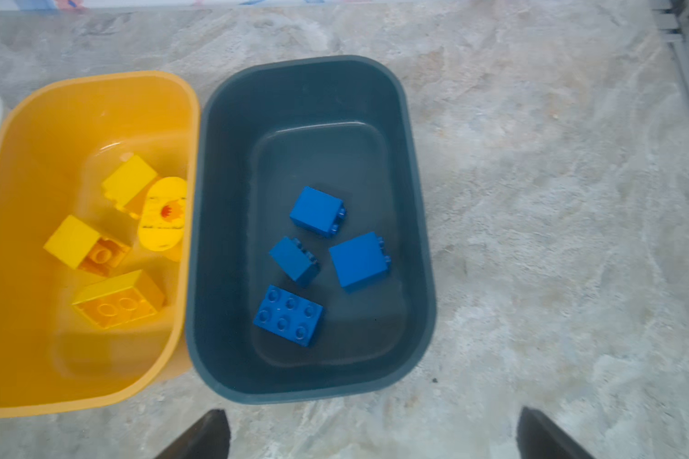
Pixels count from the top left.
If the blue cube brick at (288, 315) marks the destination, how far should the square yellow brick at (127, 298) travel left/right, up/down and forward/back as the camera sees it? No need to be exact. 12 centimeters to the right, 1 centimeter down and 0 centimeters forward
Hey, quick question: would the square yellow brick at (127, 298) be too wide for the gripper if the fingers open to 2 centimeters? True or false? true
